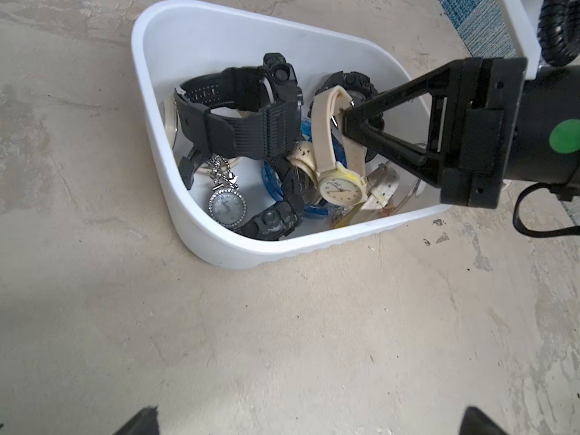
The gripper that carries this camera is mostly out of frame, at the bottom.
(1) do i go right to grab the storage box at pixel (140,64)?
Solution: No.
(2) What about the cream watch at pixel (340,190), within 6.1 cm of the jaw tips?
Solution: No.
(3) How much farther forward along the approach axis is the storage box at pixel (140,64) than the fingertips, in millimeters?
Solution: 122 mm.
